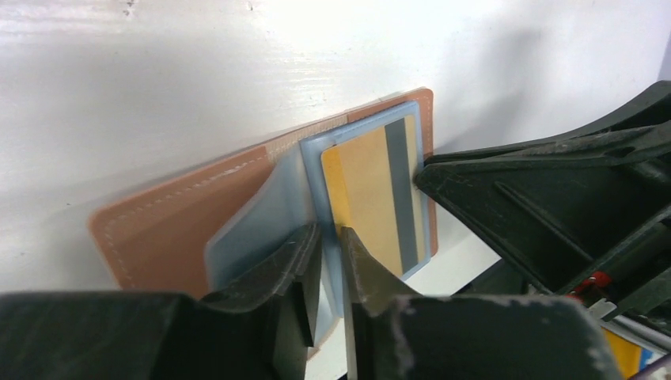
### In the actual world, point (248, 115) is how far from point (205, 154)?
2.0 centimetres.

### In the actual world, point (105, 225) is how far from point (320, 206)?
7.9 centimetres.

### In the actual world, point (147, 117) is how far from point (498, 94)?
20.9 centimetres.

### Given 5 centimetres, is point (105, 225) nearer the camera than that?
No.

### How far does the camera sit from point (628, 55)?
37.6 centimetres.

